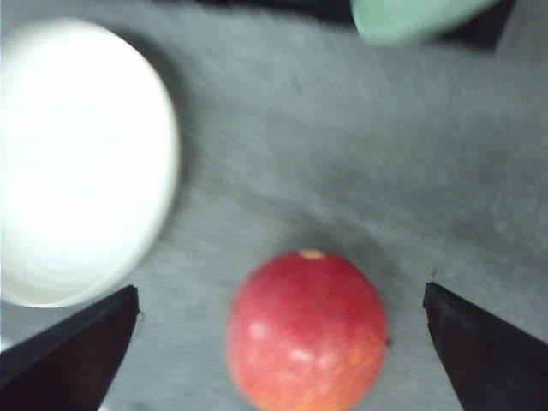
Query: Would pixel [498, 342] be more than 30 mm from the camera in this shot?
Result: yes
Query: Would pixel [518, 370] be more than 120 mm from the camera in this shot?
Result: no
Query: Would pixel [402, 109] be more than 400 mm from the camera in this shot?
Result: no
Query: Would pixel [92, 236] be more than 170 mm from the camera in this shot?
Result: yes
